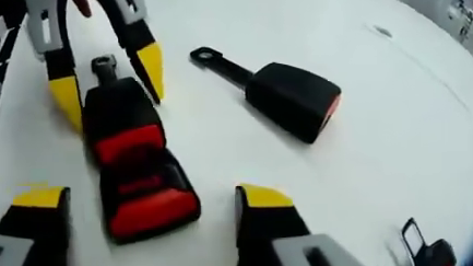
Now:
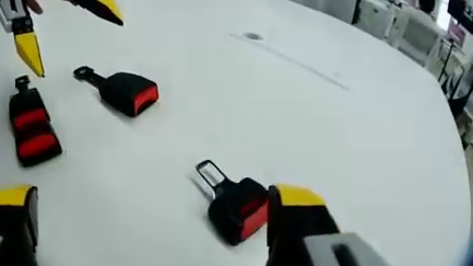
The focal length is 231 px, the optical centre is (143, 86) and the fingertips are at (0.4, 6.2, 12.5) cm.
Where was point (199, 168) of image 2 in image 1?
[404, 231]
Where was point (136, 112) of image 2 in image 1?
[316, 134]
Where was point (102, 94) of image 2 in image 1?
[248, 97]
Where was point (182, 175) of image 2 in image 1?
[380, 241]
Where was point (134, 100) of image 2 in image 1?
[323, 116]
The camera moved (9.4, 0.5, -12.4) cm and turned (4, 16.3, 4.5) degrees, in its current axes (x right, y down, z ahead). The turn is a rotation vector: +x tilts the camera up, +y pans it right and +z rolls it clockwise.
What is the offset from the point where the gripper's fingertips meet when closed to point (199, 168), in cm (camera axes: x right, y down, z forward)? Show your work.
Match in image 1: (404, 231)
Lens distortion: too large to triangulate
Depth: about 21.0 cm
Right of the camera: about 5.4 cm
Down from the camera: about 7.9 cm
From the fingertips = (right, down, depth) - fingertips = (5.4, 7.9, 21.0) - (0.4, 6.2, 12.5) = (5.0, 1.7, 8.5) cm
Would the fingertips close on that exact spot? no
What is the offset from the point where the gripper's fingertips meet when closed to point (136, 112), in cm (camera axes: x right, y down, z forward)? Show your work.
Match in image 1: (316, 134)
Lens distortion: too large to triangulate
Depth: about 28.0 cm
Right of the camera = (x - centre x) * depth / focal length = (136 - 143) * 28.0 / 231 = -0.8 cm
Down from the camera = (y - centre y) * depth / focal length = (112 - 86) * 28.0 / 231 = 3.2 cm
From the fingertips = (right, down, depth) - fingertips = (-0.8, 3.2, 28.0) - (0.4, 6.2, 12.5) = (-1.2, -3.0, 15.5) cm
Would the fingertips close on that exact spot? no
